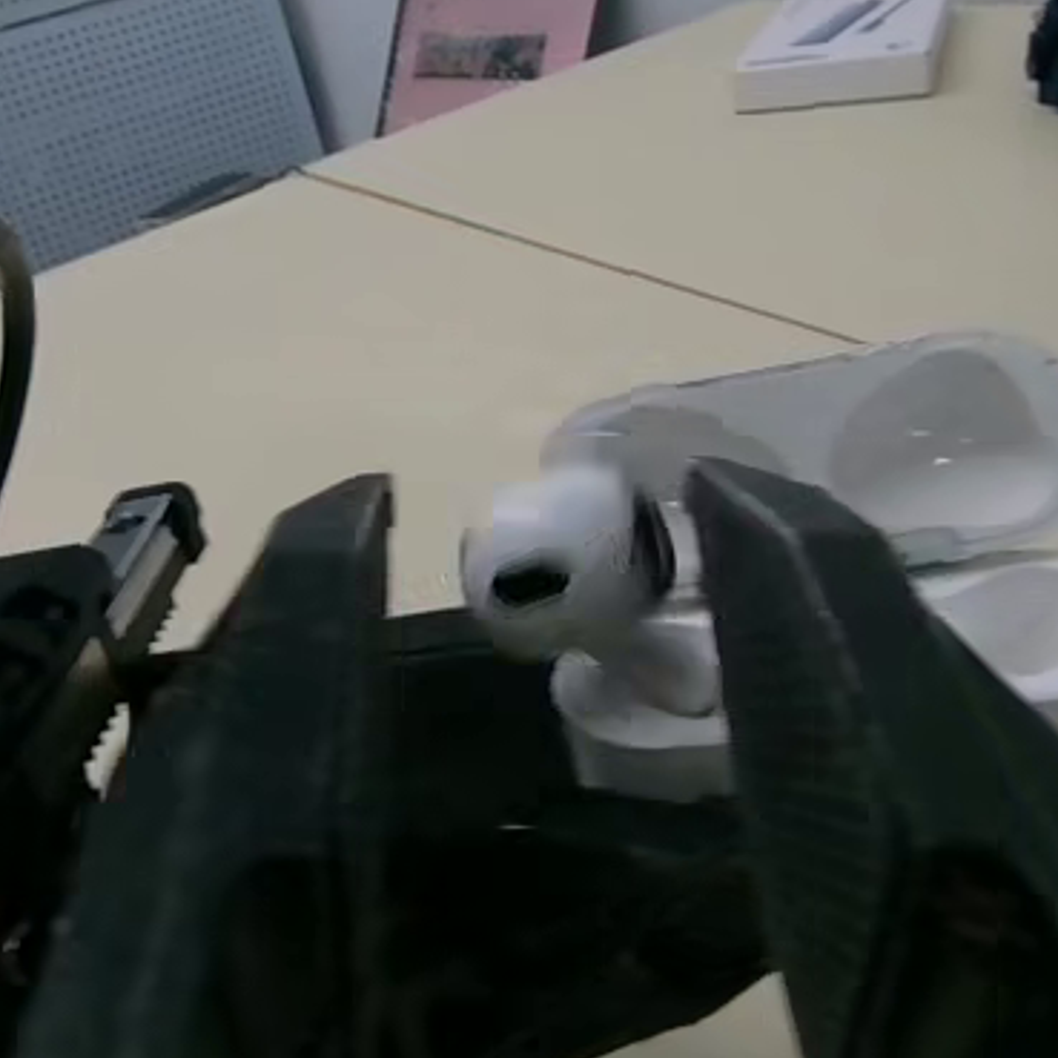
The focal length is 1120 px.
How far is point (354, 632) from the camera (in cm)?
7.1
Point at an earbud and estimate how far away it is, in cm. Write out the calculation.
Pixel: (572, 563)
Opposite edges: (490, 636), (673, 576)
Apparent size = sqrt((673 - 490)**2 + (636 - 576)**2) = 193 px
Real size ~ 1.8 cm
Depth = focal length * real size / apparent size = 1120 * 1.8 / 193 = 10.4 cm
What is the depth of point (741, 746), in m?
0.083
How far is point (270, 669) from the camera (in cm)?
6.8
